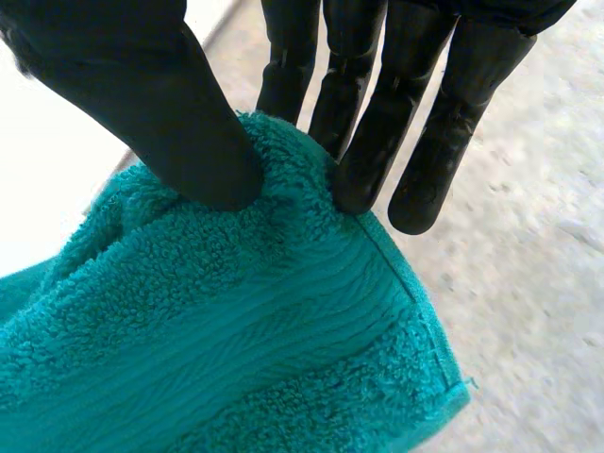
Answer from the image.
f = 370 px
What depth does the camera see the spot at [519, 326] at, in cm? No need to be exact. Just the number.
55

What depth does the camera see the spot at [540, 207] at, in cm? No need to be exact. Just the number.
57

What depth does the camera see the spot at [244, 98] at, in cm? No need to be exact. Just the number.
84

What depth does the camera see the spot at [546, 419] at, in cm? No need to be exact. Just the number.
51

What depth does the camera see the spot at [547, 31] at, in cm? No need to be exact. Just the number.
62

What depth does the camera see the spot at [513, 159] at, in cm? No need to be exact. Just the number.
60

